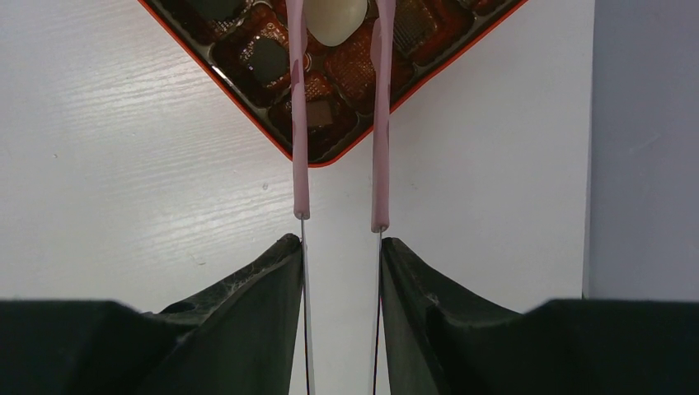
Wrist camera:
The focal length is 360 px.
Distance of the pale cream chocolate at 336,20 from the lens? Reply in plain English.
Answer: The pale cream chocolate at 336,20 has a depth from the camera of 6.9 in.
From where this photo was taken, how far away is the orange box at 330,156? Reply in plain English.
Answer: From the lens, the orange box at 330,156 is about 8.3 in away.
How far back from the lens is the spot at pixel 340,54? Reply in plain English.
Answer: The camera is separated from the spot at pixel 340,54 by 8.3 in.
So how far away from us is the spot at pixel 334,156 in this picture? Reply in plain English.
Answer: From the viewpoint of this photo, the spot at pixel 334,156 is 8.3 in away.
